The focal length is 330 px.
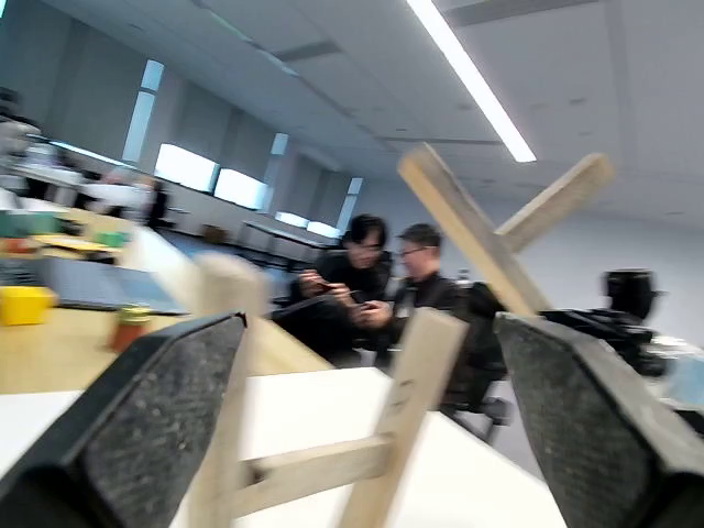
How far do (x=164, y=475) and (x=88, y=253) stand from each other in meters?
1.04

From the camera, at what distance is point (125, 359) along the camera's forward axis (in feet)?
0.20

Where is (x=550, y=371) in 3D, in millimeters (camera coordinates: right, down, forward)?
(40, 17, 71)

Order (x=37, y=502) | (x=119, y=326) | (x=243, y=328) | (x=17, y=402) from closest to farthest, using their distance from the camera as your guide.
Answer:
(x=37, y=502) < (x=243, y=328) < (x=17, y=402) < (x=119, y=326)

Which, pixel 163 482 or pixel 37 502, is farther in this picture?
pixel 163 482

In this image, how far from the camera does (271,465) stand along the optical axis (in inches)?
6.92

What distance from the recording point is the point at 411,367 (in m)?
0.23

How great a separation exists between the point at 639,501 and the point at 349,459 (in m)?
0.19

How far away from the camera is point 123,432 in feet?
0.16

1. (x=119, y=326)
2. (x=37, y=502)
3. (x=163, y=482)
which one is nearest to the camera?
(x=37, y=502)

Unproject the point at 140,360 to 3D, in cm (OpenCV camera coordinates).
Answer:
(-4.0, 1.2, 6.0)

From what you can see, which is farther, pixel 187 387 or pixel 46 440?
pixel 187 387

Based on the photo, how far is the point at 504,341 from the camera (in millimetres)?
94

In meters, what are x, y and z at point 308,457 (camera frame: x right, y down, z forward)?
(-0.031, 0.096, 0.192)

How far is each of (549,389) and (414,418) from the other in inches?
6.71

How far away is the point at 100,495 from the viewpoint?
0.149ft

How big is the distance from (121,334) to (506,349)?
59.2 cm

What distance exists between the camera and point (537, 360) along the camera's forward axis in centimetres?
7.7

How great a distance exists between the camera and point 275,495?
0.583 ft

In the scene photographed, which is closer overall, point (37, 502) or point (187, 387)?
point (37, 502)

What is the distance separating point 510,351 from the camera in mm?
90

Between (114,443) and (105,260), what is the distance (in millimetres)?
1052
